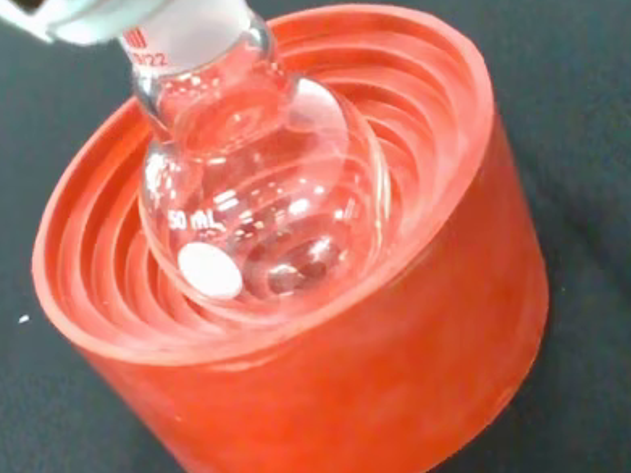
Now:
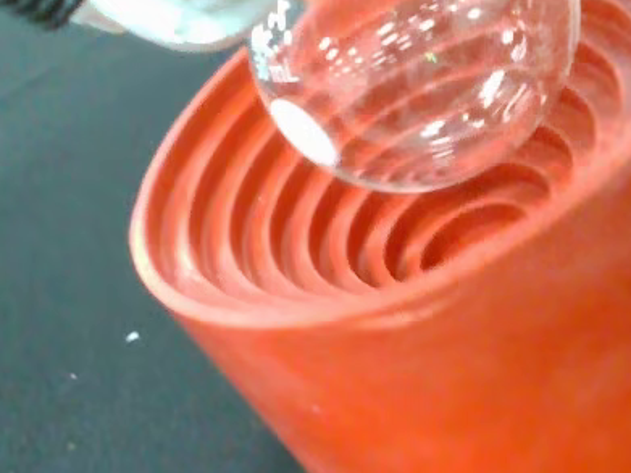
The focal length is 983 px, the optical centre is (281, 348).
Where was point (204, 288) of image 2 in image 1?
[93, 318]
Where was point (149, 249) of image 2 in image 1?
[48, 279]
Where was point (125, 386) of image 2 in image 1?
[16, 365]
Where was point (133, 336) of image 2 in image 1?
[24, 319]
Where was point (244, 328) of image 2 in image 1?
[126, 360]
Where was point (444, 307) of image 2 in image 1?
[274, 360]
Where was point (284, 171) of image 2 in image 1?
hidden
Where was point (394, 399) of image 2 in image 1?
[237, 417]
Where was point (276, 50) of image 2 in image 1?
moved
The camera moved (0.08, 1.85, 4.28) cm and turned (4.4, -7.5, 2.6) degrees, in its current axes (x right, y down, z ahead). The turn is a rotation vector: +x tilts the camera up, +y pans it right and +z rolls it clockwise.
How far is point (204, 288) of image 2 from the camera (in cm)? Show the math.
In image 1: (93, 318)
Lens distortion: small
Corrected for the turn = (93, 318) rotated by (-4.4, 7.5, -2.6) degrees = (224, 399)
Parallax in y = 399 - 288 = 111 px
Pixels from centre = 399 - 348 = 51 px
Depth = (focal length · move down - pixels from centre · move ahead) / parallax = (983 · 1.85 - 51 · 4.28) / 111 = (1818.55 - 218.28) / 111 = 1600.27 / 111 = 14.4 cm
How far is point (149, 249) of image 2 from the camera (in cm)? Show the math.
In image 1: (48, 279)
Lens distortion: small
Corrected for the turn = (48, 279) rotated by (-4.4, 7.5, -2.6) degrees = (180, 363)
Parallax in y = 363 - 249 = 114 px
Pixels from centre = 363 - 348 = 15 px
Depth = (focal length · move down - pixels from centre · move ahead) / parallax = (983 · 1.85 - 15 · 4.28) / 114 = (1818.55 - 64.2) / 114 = 1754.35 / 114 = 15.4 cm
